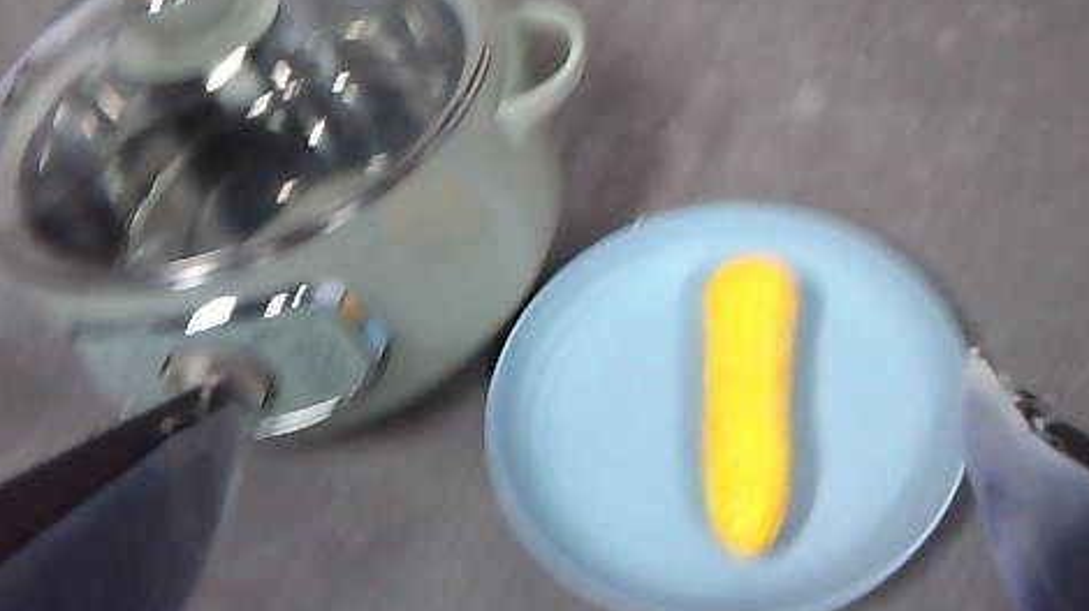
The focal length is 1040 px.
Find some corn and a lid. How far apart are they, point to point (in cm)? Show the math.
Corn: pixel (754, 288), depth ≈ 44.6 cm
Lid: pixel (237, 40), depth ≈ 43.5 cm
Difference in the image plane ≈ 24.0 cm
Depth difference = 44.6 - 43.5 = 1.1 cm
Total distance = sqrt(difference in the image plane^2 + depth difference^2) = sqrt(24.0^2 + 1.1^2) = 24.0 cm
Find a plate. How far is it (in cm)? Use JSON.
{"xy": [598, 383], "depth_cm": 46.7}
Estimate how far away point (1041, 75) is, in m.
0.548
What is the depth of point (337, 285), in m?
0.397
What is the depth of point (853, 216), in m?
0.510
